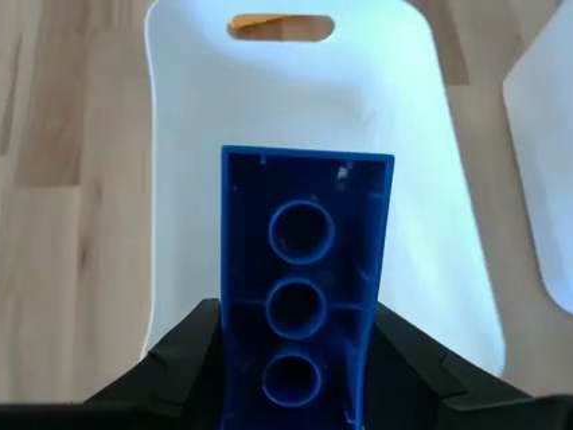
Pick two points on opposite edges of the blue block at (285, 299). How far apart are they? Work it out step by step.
Actual span ≈ 2.9 cm
Endpoints: (222, 297), (374, 303)
Apparent span = √((374 − 222)² + (303 − 297)²) = 152 px
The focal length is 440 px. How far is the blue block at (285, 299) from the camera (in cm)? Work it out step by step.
Depth = focal length × actual span / apparent span = 440 × 2.9 / 152 = 8.4 cm
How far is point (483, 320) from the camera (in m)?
0.176
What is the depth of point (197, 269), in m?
0.250
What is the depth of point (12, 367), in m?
0.224
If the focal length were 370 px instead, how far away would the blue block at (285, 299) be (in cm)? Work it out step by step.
Depth = focal length × actual span / apparent span = 370 × 2.9 / 152 = 7.1 cm
